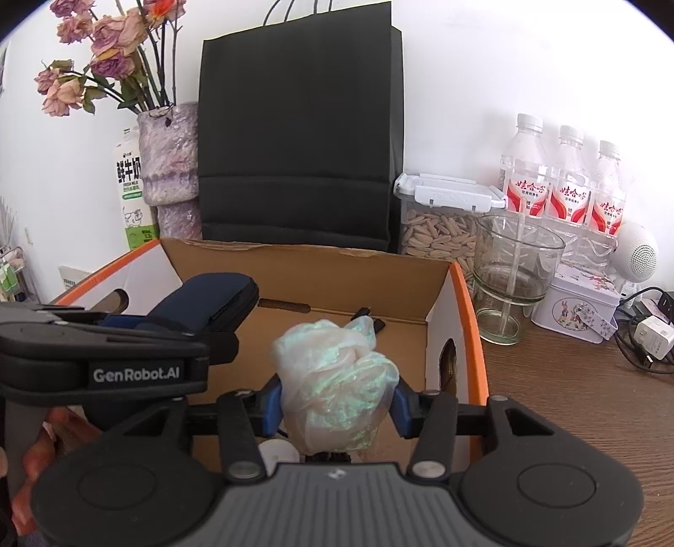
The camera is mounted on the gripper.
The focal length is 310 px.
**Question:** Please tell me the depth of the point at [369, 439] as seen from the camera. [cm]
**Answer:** 11.7 centimeters from the camera.

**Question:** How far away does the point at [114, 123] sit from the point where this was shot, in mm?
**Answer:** Roughly 480 millimeters.

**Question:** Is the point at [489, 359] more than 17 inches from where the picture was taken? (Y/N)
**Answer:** N

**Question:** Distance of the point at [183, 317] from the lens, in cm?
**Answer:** Looks like 16.5 centimeters.

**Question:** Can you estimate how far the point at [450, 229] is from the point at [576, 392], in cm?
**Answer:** Roughly 20.4 centimeters in a straight line.

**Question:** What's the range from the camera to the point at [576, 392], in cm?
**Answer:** 21.2 centimeters.

